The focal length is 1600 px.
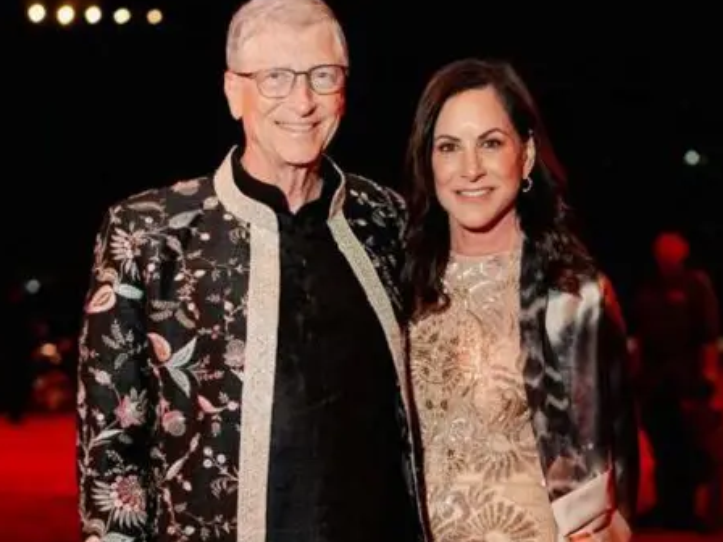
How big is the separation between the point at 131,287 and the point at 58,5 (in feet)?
43.5

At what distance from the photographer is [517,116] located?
124 inches

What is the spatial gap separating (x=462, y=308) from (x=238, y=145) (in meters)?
0.55

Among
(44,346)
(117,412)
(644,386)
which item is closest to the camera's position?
(117,412)

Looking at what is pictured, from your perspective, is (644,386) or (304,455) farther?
(644,386)

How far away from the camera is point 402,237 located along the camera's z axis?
321 cm

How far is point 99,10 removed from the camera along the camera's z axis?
15.6 m

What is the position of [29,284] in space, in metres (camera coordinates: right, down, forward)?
(-5.35, 0.22, 25.67)

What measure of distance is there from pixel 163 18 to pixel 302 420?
53.8 ft

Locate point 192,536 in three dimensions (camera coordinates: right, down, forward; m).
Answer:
(-0.29, 0.46, 2.77)

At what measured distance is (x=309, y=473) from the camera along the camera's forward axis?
278 cm

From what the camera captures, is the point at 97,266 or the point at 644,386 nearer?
the point at 97,266

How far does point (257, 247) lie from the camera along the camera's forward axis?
2.86m

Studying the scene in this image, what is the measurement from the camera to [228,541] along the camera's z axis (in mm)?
2759

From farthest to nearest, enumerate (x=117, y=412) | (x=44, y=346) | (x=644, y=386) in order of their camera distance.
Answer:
(x=44, y=346) > (x=644, y=386) > (x=117, y=412)

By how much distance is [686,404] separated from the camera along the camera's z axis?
8.53 metres

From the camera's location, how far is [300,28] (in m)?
2.87

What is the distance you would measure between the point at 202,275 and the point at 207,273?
0.4 inches

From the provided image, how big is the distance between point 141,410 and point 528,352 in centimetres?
76

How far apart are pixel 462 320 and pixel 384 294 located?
0.85 feet

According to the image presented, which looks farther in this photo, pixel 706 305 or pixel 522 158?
pixel 706 305

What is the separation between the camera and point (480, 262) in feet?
10.5

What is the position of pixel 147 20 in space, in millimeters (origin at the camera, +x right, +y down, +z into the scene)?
(-2398, -2814, 17858)
